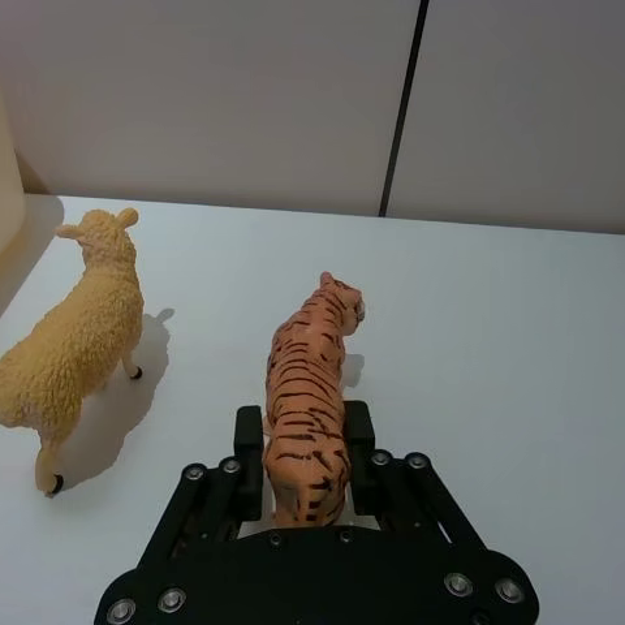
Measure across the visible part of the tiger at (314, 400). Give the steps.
Real size: about 2.4 cm
Opposite edges: (265, 396), (343, 403)
Size in pixels = sqrt((343 - 265)^2 + (403 - 396)^2) = 78 px
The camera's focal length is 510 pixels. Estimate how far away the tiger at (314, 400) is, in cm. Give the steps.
Distance = focal length * real size / size in pixels = 510 * 2.4 / 78 = 15.7 cm
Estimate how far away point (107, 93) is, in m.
0.280
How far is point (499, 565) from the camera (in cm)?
10.3
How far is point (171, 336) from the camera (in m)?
0.234
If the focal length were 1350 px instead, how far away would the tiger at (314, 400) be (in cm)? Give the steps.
Distance = focal length * real size / size in pixels = 1350 * 2.4 / 78 = 41.5 cm
